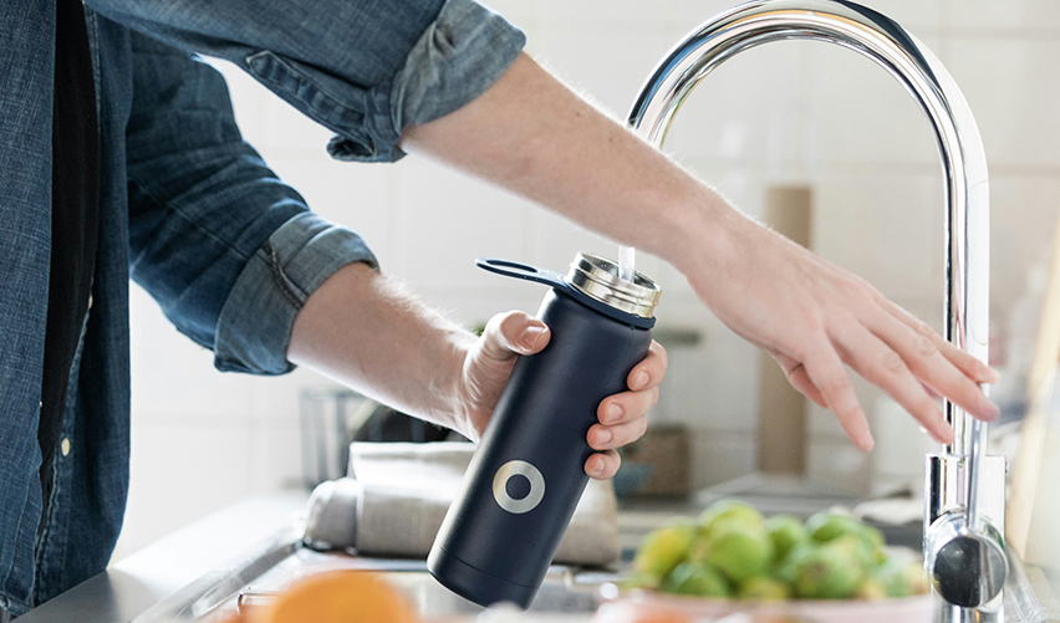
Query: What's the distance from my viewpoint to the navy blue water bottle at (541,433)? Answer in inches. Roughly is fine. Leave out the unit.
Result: 36
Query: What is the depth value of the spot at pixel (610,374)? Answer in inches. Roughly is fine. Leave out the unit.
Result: 36
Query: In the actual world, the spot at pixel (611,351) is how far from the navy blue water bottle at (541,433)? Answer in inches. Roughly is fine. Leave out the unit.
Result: 3
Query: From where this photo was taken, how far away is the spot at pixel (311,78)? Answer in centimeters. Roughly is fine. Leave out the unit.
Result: 84
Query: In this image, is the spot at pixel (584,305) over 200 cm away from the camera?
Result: no
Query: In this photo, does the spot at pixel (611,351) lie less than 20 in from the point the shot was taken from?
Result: no
